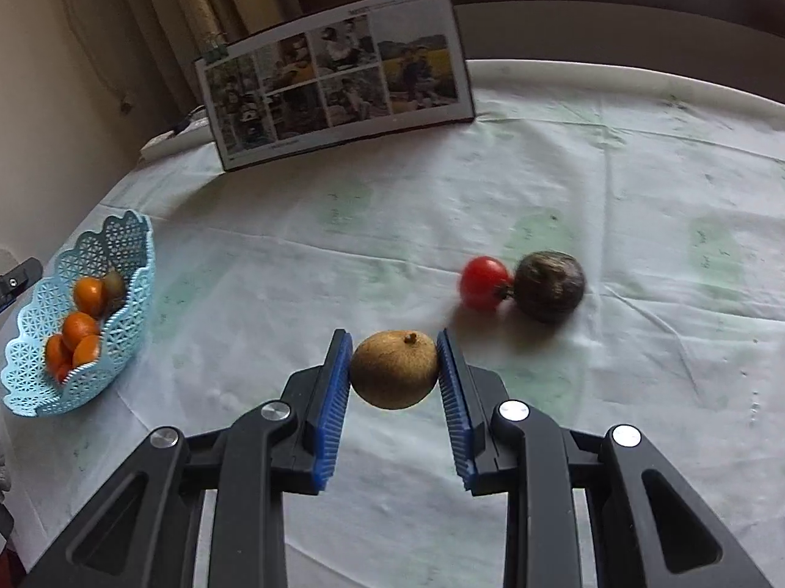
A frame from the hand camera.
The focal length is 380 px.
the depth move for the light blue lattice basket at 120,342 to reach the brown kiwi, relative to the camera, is closer
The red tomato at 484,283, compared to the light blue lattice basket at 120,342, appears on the right side in the image.
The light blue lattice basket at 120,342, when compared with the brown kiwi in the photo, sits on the left.
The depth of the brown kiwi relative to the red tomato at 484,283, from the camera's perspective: closer.
